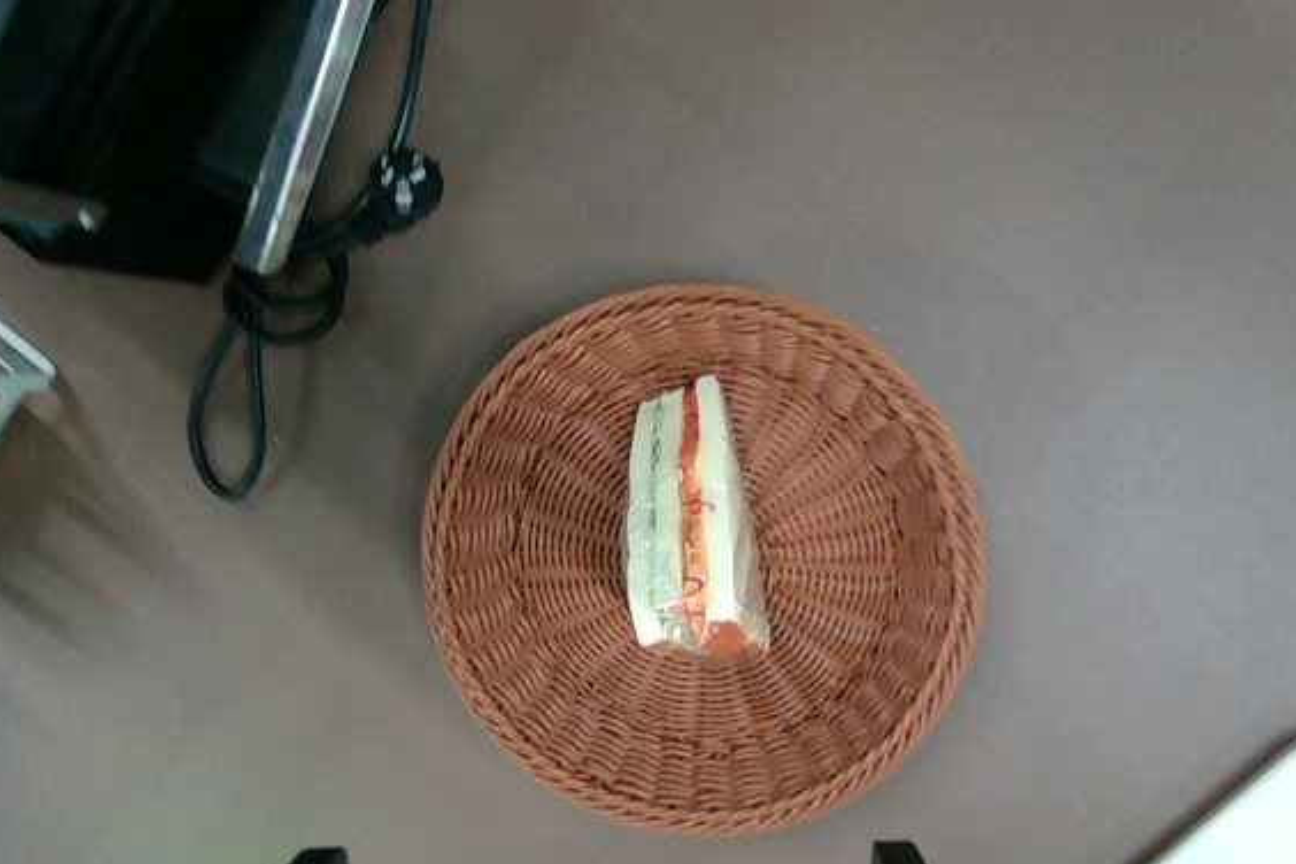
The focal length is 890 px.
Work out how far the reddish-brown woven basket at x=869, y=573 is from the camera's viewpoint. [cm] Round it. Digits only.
50
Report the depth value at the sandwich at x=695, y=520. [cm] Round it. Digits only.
41
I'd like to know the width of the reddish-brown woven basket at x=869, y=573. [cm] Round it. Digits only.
29
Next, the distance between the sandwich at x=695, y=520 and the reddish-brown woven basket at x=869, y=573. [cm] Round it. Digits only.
13
